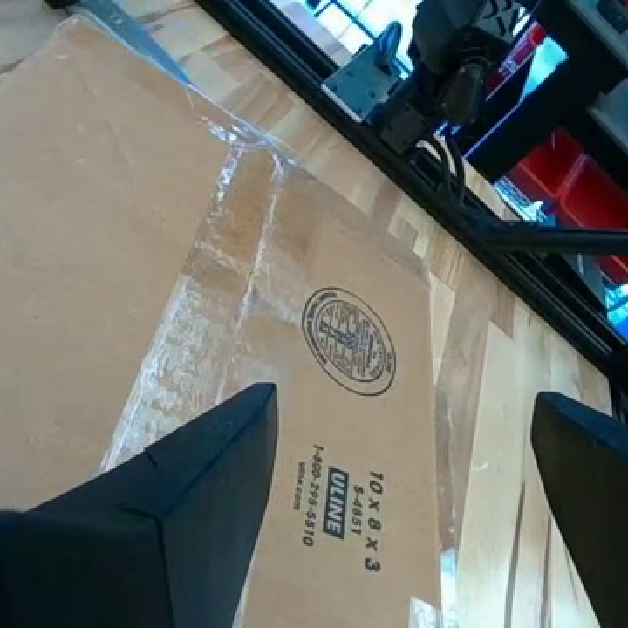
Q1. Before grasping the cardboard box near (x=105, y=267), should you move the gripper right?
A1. Nope.

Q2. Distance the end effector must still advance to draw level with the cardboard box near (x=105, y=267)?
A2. 0.086 m.

